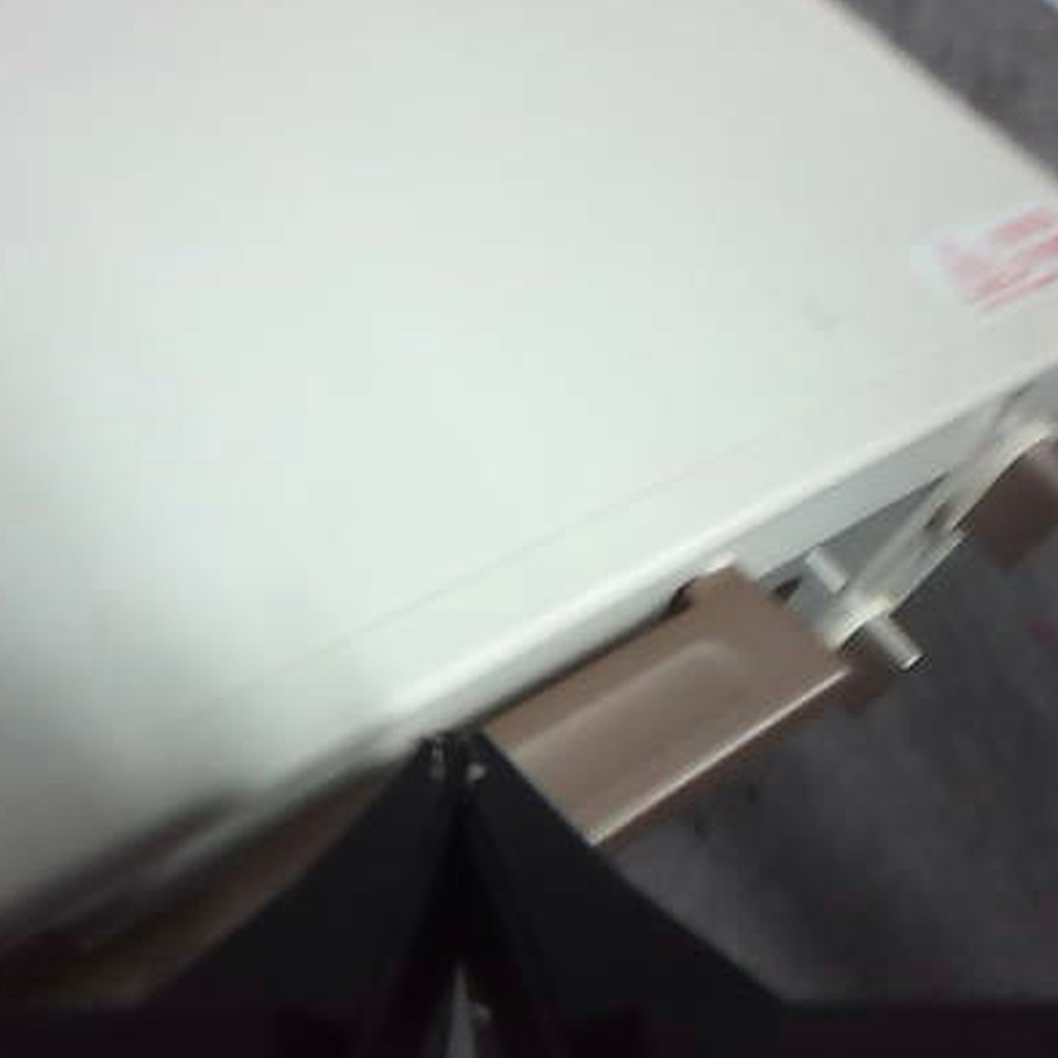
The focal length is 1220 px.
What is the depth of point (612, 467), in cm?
19.6
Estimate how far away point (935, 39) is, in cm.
77.0
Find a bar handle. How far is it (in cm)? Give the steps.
Location: (695, 687)
Edges: (629, 644), (713, 769)
Apparent size = sqrt((713 - 629)^2 + (769 - 644)^2) = 151 px
Real size ≈ 2.3 cm
Distance from the camera = focal length * real size / apparent size = 1220 * 2.3 / 151 = 18.6 cm
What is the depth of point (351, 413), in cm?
19.0
